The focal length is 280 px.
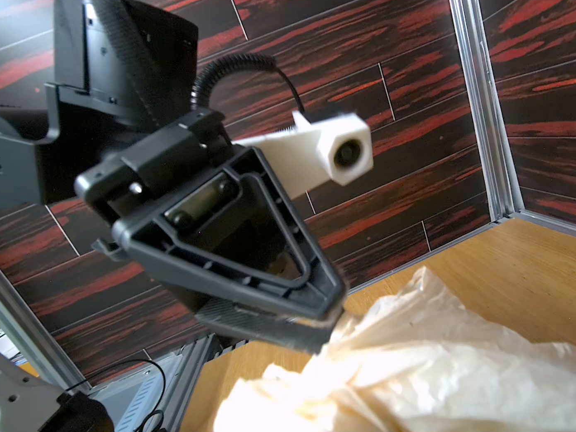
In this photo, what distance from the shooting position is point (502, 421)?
0.225 ft

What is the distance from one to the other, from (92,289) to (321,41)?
0.667 meters

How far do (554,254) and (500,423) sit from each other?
499 millimetres

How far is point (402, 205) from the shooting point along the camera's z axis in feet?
1.998

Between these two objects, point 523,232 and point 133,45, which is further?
point 523,232

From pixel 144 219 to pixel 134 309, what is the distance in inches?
25.25

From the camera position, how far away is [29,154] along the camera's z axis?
17.5 cm

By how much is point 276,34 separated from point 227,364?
585mm

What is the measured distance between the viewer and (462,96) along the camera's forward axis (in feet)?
1.809

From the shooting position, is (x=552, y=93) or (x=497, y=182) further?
(x=497, y=182)

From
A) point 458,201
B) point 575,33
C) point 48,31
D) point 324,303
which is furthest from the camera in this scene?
point 458,201

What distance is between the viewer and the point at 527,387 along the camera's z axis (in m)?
0.053

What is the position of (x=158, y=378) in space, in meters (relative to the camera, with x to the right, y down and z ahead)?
(-0.256, 0.307, 0.625)

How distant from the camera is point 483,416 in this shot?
6.5cm

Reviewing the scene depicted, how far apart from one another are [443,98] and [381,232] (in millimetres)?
306

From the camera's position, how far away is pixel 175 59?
164 mm

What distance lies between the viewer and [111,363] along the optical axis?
704 millimetres

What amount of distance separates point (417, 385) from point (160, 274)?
0.334 feet

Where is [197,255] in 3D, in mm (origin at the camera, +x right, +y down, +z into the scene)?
(-33, 14, 115)

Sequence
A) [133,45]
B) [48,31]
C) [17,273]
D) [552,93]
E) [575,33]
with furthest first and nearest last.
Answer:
[17,273]
[48,31]
[552,93]
[575,33]
[133,45]

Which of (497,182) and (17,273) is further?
(17,273)

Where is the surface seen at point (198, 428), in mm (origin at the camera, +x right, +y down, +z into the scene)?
(-26, 61, 92)

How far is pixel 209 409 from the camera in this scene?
45.1 cm
